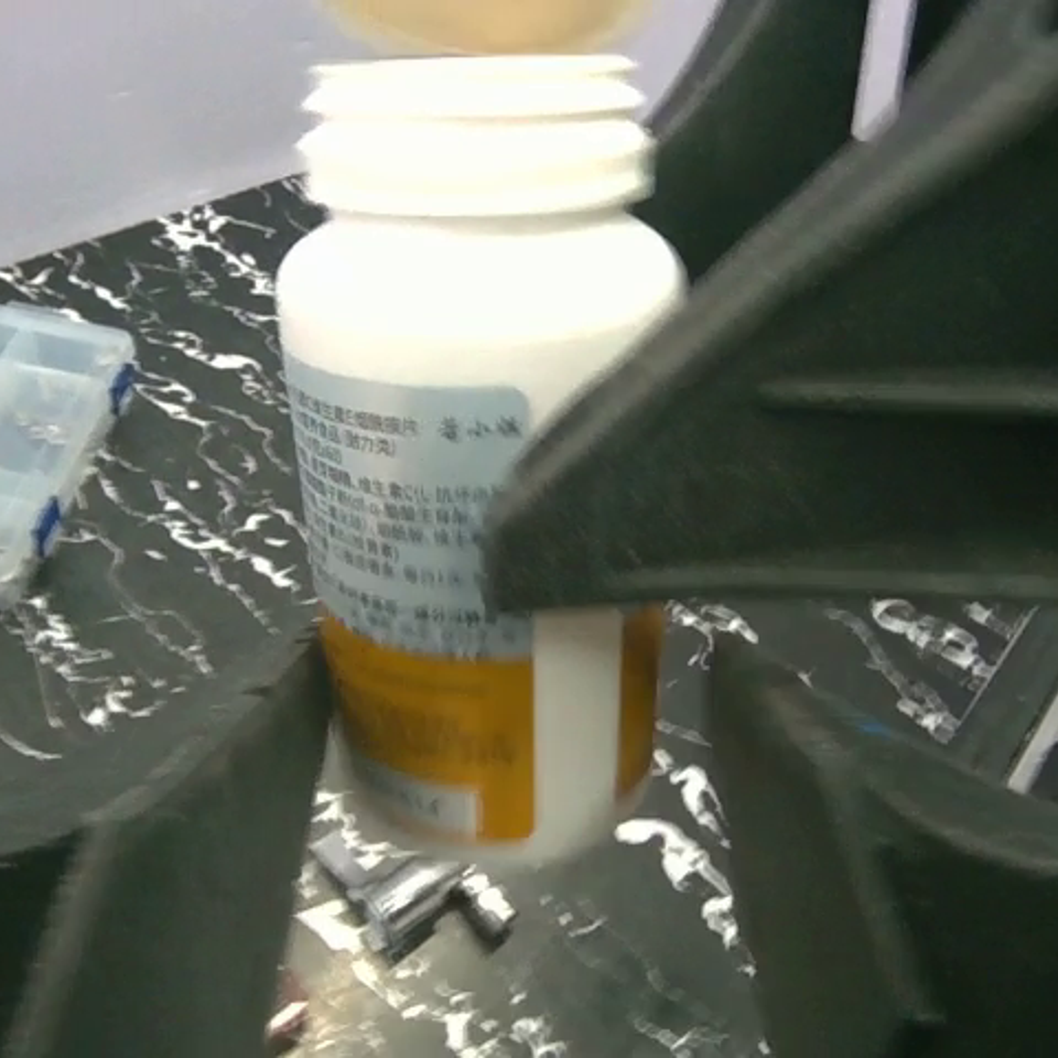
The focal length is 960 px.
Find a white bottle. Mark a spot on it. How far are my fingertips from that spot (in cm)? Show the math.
Where the fingertips would meet: at (514, 652), depth ≈ 14.9 cm
White bottle: at (479, 285), depth ≈ 9.9 cm
Ahead = object depth - fingertip depth = 9.9 - 14.9 = -5.0 cm
Right of the fingertips ≈ -0.3 cm
Down from the fingertips ≈ -4.4 cm
Distance = √(ahead² + right² + down²) = √((-5.0)² + (-0.3)² + (-4.4)²) = 6.7 cm
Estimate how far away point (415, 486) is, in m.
0.106
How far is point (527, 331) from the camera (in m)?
0.099
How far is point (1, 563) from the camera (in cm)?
48.6
